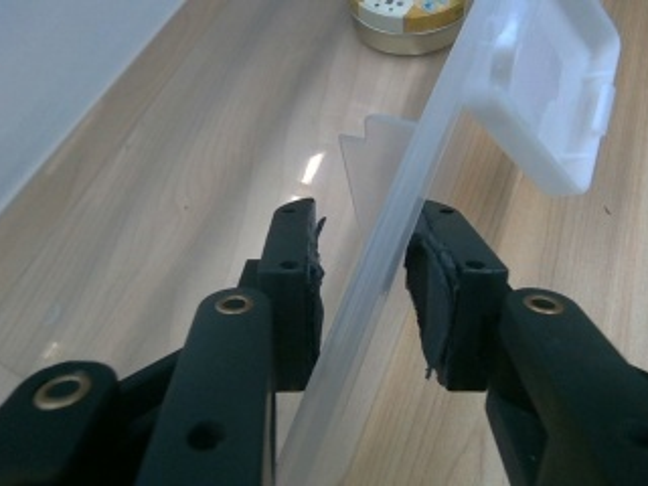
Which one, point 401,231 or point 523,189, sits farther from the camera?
point 523,189

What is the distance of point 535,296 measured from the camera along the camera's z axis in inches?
2.96

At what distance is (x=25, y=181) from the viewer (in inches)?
9.48

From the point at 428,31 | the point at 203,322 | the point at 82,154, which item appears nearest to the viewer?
the point at 203,322

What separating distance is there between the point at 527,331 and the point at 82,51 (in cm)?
31.9

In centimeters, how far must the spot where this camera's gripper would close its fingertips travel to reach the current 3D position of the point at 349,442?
8.2

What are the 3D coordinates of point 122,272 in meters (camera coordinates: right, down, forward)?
(-0.093, 0.014, 0.204)

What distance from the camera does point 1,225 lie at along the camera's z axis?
0.229 m

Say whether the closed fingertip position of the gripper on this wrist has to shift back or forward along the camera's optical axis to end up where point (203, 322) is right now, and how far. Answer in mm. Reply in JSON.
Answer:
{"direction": "back", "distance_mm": 40}

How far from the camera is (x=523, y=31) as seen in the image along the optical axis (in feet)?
0.341

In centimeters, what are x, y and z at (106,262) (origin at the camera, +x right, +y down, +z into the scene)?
(-10.2, 0.9, 20.8)

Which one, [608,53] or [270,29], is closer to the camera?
[608,53]

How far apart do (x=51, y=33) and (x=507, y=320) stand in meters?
0.347

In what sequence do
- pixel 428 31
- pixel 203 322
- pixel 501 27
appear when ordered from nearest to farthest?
pixel 203 322 → pixel 501 27 → pixel 428 31

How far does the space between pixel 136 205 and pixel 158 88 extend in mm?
81

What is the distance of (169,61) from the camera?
26.6 centimetres

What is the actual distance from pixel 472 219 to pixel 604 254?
0.170 ft

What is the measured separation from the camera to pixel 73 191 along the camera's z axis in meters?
0.232

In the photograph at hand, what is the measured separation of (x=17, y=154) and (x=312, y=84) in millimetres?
173

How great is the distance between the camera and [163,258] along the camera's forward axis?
204mm

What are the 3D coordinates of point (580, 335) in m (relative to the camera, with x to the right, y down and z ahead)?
(0.039, 0.014, 0.066)

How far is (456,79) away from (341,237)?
102 millimetres

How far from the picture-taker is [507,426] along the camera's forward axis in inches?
2.77

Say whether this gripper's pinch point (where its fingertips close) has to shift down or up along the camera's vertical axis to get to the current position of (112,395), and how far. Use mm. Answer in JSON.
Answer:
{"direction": "down", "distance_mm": 19}

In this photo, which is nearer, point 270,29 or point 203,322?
point 203,322

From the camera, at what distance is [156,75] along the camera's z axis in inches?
10.33

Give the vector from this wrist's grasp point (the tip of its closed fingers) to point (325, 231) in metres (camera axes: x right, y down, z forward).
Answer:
(-0.011, -0.007, 0.085)
